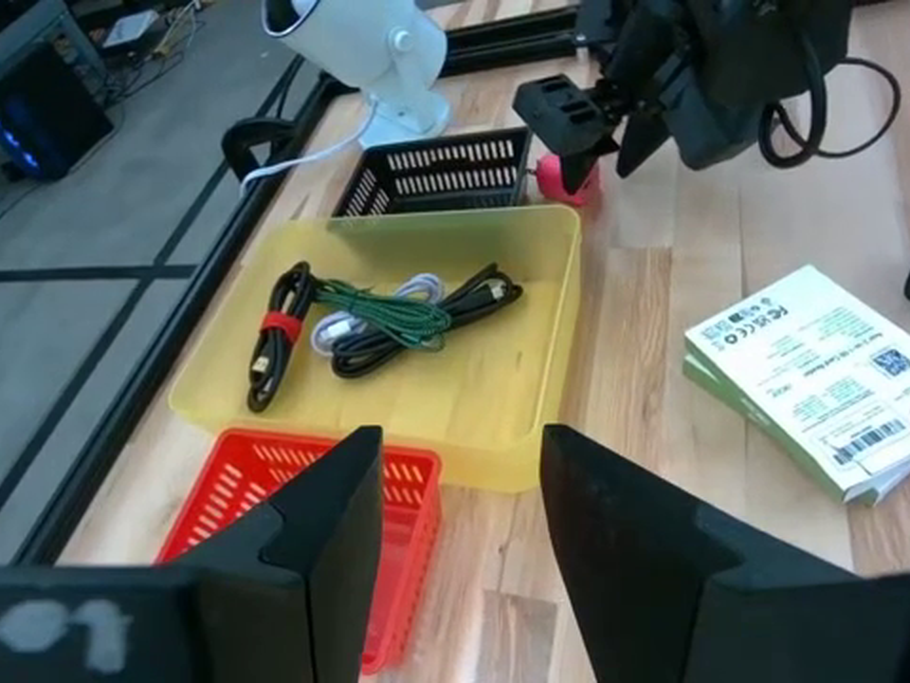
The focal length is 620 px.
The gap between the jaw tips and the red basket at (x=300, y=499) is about 0.04 meters.
